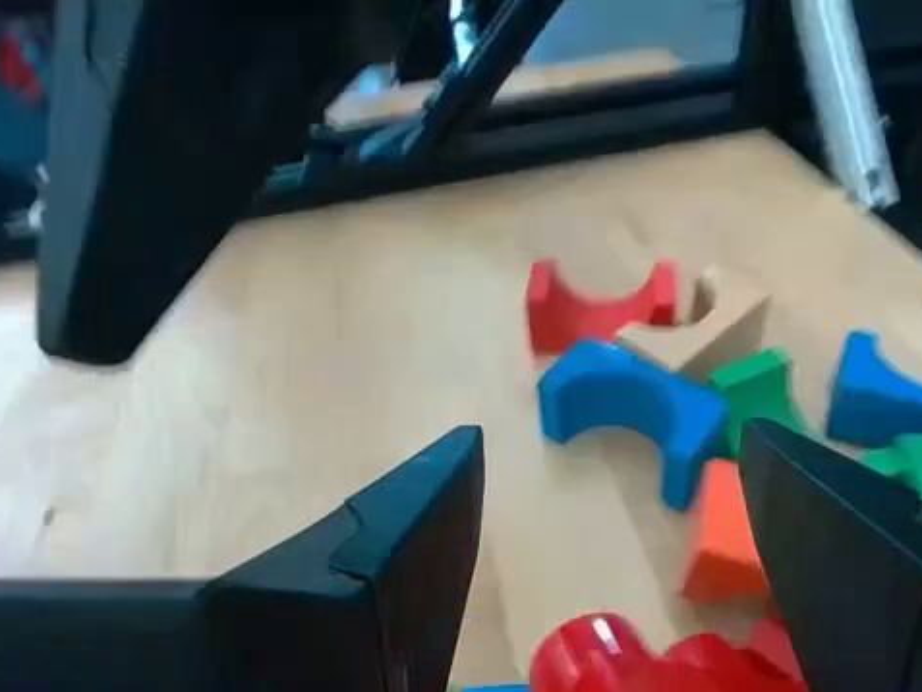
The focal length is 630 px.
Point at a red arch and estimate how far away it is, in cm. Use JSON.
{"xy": [596, 306], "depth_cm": 27.4}
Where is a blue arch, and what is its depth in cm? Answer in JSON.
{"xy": [623, 395], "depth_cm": 22.1}
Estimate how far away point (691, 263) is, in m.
0.310
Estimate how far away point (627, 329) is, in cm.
23.1
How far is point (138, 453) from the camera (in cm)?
24.2
